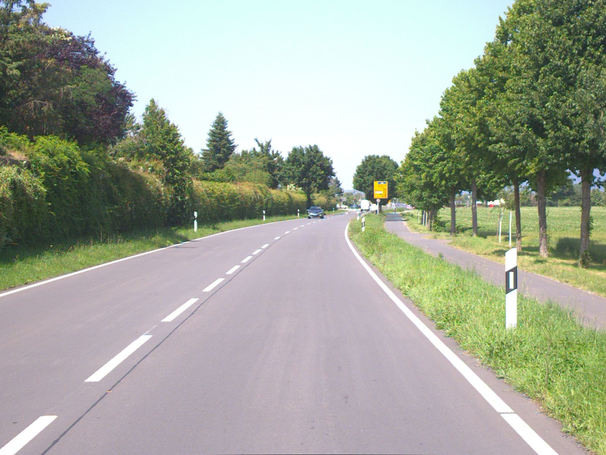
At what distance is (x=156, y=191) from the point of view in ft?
181

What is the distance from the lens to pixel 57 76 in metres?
42.6

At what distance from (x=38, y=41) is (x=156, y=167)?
24.2 metres

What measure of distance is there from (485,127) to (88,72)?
16.7 m

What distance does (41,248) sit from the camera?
33.9 meters

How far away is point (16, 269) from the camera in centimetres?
2529

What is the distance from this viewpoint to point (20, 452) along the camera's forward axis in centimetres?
806

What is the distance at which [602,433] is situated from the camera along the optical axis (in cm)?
823

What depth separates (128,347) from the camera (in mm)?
13912

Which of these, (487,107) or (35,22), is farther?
(487,107)

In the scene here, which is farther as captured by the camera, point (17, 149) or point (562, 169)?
point (562, 169)

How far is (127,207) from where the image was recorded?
162ft

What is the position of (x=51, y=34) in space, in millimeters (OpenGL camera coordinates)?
(-8606, 6556, -44405)

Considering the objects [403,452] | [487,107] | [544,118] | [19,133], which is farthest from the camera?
[487,107]

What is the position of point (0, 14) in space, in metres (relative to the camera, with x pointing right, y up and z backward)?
(-9.97, 6.96, -42.76)

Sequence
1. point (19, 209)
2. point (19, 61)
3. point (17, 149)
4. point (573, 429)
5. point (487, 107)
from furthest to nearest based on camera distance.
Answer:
point (487, 107)
point (19, 61)
point (17, 149)
point (19, 209)
point (573, 429)

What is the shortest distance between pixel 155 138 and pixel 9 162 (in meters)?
36.0

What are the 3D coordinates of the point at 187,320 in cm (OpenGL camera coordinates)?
(-154, -122, -1730)

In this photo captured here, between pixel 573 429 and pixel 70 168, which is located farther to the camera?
pixel 70 168

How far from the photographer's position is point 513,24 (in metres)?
54.6

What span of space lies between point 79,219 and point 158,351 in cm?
2706

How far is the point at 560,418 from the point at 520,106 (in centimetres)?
3896

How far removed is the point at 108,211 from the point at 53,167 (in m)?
6.98
